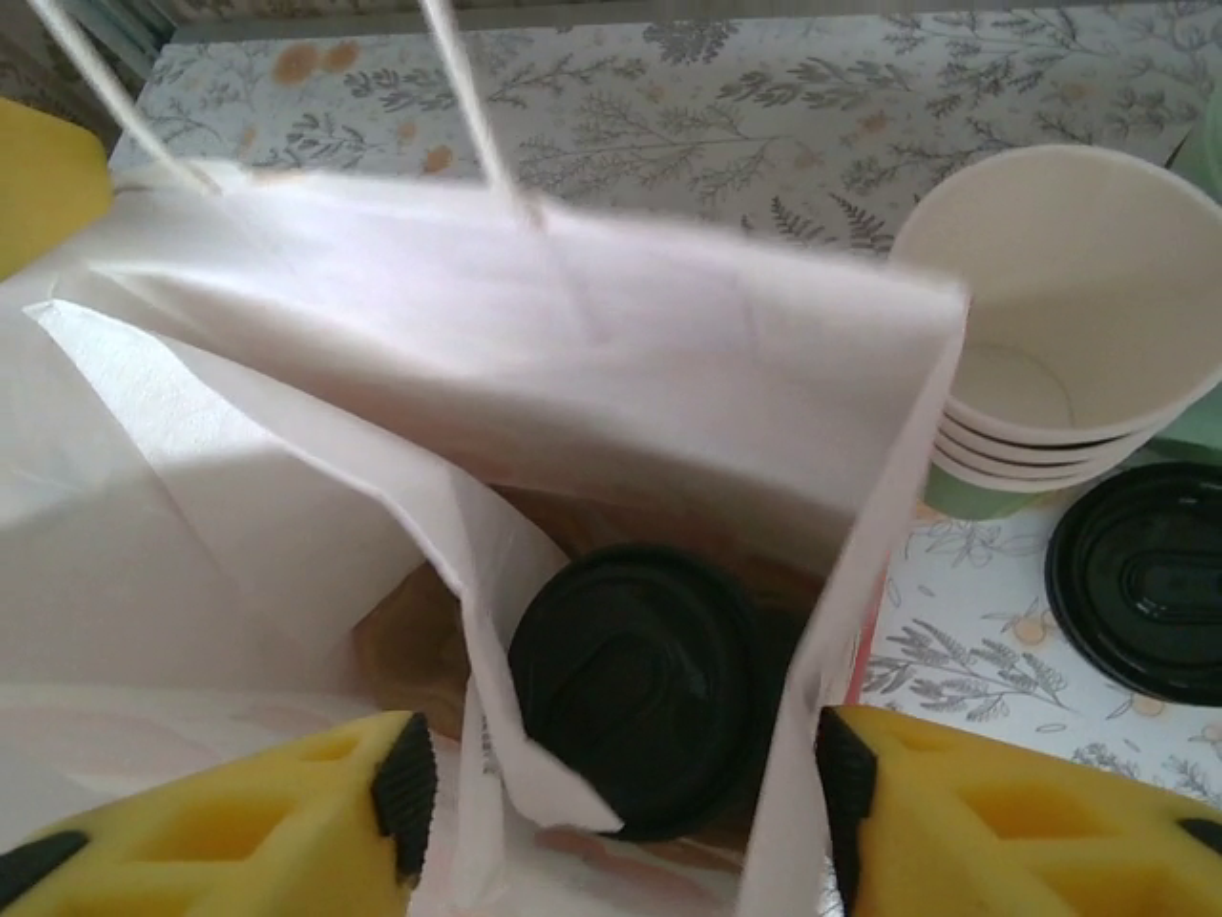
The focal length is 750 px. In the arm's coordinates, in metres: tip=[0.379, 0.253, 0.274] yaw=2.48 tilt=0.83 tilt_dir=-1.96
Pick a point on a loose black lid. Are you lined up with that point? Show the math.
Loose black lid: at (1142, 572)
Where the gripper would land if lowered straight down: (787, 734)
Offset right in the picture: about 0.145 m
Offset up in the picture: about 0.057 m
Picture right, in the arm's axes = (cos(yaw), sin(yaw)) = (cos(2.48), sin(2.48)) = (-0.789, 0.614)
Picture up, in the arm's axes = (-sin(yaw), cos(yaw)) = (-0.614, -0.789)
Move = offset right * picture right + offset up * picture up = 0.145 * (-0.789, 0.614) + 0.057 * (-0.614, -0.789) = (-0.149, 0.044) m
Goal = tip + move = (0.379, 0.253) + (-0.149, 0.044) = (0.230, 0.297) m
Distance to move = sqrt((-0.149)^2 + 0.044^2) = 0.155 m
Lined up (within 0.02 m)? 0.155 >= 0.02, so no
